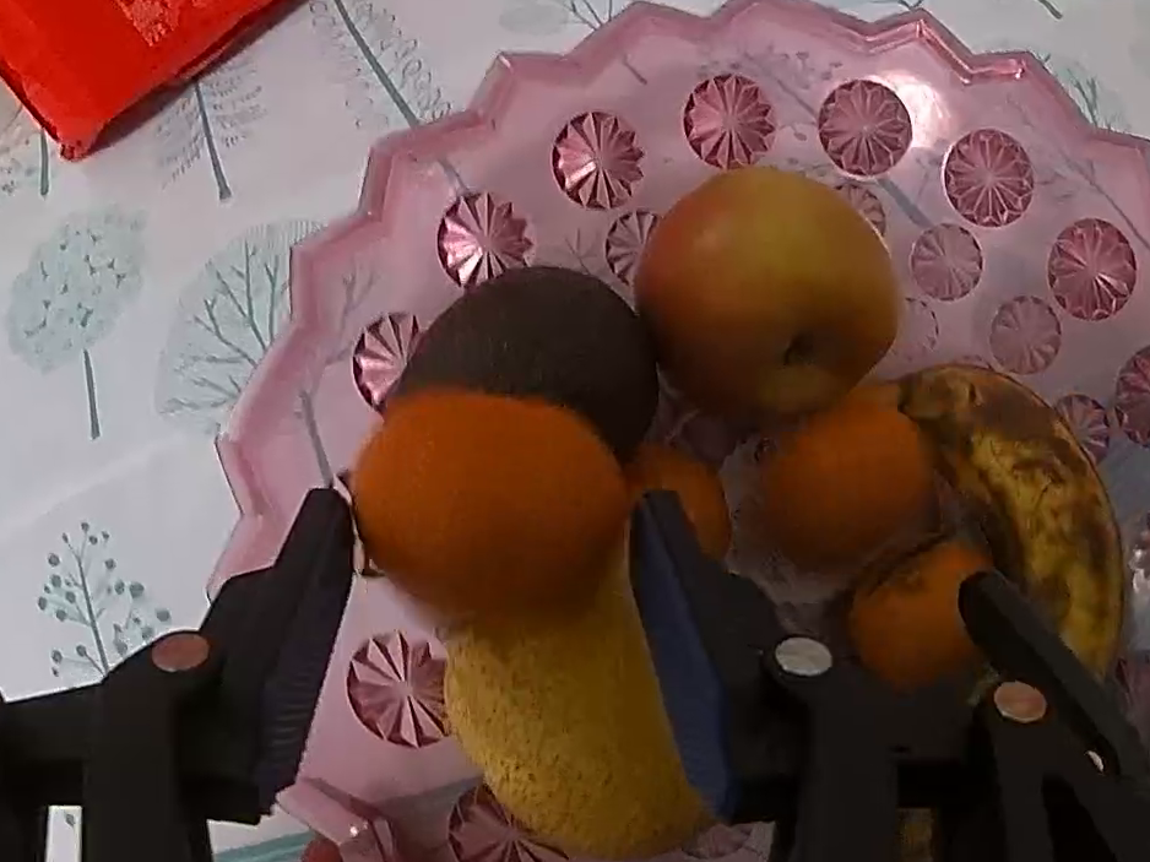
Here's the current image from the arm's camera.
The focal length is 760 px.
Sorting by position in the frame with the highest in the image listed first, which of the dark avocado at column 536, row 350 or the yellow pear at column 573, row 730 comes first? -> The dark avocado.
If the blurred orange at column 493, row 503 and the apple at column 769, row 288 traded places, would the apple at column 769, row 288 end up to the right or left of the blurred orange at column 493, row 503? -> Left.
If the yellow pear at column 573, row 730 started tipping sideways toward the apple at column 769, row 288, which side of the yellow pear at column 573, row 730, right or left as the camera sees it, would need a brace? -> Right.
